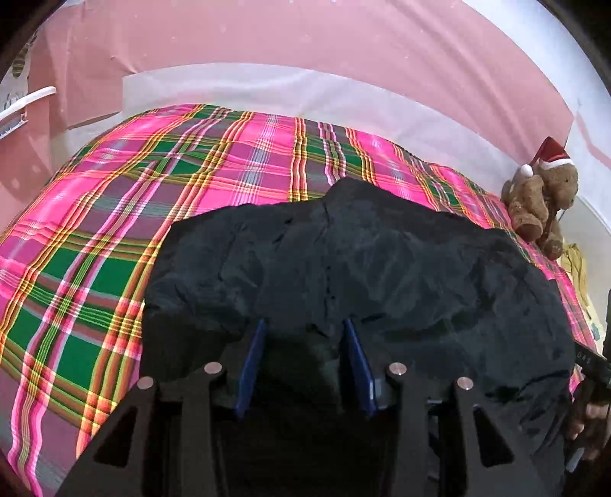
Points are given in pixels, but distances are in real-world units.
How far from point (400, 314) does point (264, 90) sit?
24.71 inches

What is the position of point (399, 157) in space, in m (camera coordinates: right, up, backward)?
(0.256, 0.277, -0.537)

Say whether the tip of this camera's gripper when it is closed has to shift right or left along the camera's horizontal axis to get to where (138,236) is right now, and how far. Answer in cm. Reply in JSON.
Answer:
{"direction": "left", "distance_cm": 15.5}

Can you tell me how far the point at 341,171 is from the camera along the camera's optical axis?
1.257ft

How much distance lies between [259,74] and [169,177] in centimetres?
43.6

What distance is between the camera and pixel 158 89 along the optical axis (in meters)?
0.45

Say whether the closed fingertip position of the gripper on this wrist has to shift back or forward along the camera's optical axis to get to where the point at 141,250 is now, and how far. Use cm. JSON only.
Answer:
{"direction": "forward", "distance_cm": 4.3}

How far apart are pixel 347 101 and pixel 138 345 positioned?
671mm

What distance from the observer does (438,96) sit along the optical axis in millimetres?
467

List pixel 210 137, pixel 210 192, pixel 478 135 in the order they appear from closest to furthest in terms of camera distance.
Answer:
pixel 210 192
pixel 210 137
pixel 478 135

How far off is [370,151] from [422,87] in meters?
0.30

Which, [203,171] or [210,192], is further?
[203,171]

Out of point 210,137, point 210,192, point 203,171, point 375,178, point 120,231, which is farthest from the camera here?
point 375,178

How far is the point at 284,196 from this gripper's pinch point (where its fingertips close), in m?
0.20

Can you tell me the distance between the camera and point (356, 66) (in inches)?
17.38

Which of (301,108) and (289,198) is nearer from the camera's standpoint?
(289,198)

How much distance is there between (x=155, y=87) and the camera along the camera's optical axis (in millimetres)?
440

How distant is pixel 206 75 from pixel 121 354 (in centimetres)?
67.3

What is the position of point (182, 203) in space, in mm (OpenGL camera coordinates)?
(-133, 67, -232)

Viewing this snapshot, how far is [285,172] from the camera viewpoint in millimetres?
332

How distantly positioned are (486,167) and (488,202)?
0.582ft

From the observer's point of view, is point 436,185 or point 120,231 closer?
point 120,231

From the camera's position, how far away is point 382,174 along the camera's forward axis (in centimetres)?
41.6

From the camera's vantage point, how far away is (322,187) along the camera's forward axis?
32.5cm

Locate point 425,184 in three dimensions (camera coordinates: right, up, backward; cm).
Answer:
(27.8, 17.7, -45.3)

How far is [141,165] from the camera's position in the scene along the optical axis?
261 millimetres

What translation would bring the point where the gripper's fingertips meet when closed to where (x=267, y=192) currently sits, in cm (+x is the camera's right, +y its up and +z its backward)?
(-4.3, 12.4, -15.4)
